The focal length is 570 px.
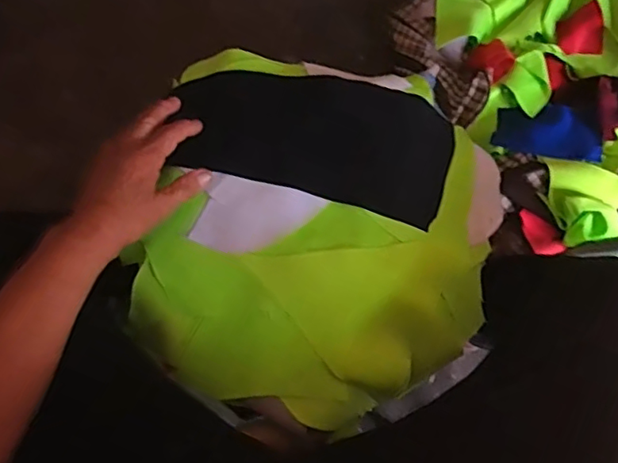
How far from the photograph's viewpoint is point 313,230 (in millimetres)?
534

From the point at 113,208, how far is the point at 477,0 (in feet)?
2.242

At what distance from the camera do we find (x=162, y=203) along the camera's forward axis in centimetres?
48.7

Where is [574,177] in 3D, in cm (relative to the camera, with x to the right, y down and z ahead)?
(37.5, -7.7, 81.4)

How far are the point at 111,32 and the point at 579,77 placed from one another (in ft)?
2.504

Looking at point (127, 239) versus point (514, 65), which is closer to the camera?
point (127, 239)

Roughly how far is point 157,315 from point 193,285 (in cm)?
4.9

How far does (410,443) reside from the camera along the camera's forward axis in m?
0.464

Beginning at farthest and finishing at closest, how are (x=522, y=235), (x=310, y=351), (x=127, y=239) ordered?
(x=522, y=235) > (x=310, y=351) > (x=127, y=239)

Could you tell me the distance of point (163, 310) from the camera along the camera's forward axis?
1.773ft

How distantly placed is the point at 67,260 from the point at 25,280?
0.032m

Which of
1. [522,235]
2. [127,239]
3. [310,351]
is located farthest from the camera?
[522,235]

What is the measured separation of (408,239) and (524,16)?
0.572 meters

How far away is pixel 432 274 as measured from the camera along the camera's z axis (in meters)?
0.531

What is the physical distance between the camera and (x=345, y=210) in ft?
1.766

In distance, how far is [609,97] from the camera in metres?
0.842

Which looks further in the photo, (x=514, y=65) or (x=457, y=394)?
(x=514, y=65)

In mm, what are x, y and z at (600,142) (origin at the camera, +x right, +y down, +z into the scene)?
(419, -128, 829)

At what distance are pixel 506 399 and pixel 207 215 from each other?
11.96 inches

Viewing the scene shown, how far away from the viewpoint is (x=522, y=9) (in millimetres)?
914

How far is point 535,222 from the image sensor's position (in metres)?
0.827

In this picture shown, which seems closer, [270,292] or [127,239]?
[127,239]

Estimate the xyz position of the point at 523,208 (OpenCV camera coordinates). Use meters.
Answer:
(0.311, -0.034, 0.834)
